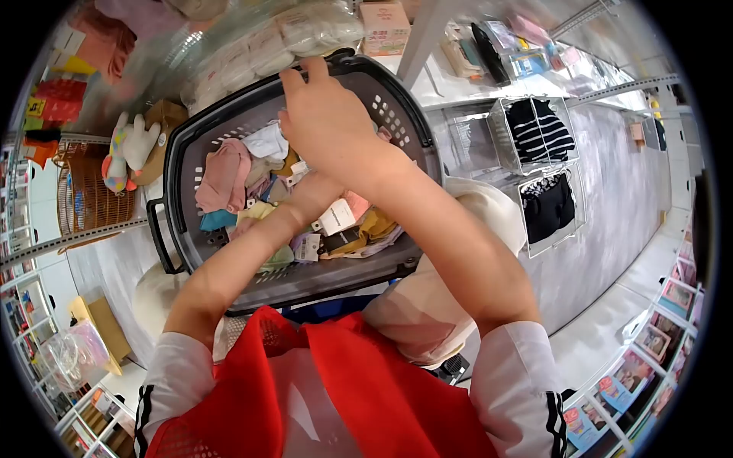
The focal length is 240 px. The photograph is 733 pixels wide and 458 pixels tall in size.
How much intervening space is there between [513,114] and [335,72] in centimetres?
58.8

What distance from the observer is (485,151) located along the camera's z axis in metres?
0.668

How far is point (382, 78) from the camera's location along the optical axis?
311 millimetres

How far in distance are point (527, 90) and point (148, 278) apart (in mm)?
1112

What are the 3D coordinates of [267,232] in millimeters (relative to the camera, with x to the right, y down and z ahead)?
(-118, 5, 312)

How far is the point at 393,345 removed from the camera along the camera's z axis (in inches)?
12.85

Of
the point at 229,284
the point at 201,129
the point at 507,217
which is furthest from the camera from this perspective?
the point at 201,129

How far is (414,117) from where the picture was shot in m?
0.321

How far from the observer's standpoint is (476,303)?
0.186 meters

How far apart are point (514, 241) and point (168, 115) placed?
81.5 cm

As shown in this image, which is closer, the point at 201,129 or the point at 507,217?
the point at 507,217

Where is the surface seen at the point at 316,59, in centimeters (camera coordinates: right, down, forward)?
(-3.6, -16.7, 18.7)

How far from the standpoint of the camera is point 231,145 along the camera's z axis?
1.283ft

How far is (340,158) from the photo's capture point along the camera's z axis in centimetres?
17.2

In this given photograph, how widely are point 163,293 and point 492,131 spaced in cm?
95.2

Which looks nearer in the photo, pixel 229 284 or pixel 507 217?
pixel 507 217

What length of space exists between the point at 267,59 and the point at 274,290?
1.422 feet

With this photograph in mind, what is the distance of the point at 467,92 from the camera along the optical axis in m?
0.533

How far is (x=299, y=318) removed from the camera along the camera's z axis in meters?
0.502

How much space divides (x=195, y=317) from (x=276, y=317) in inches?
4.01

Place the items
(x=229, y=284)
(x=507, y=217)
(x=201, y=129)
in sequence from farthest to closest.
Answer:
(x=201, y=129)
(x=229, y=284)
(x=507, y=217)

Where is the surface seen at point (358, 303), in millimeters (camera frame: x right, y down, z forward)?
(12, 168, 511)
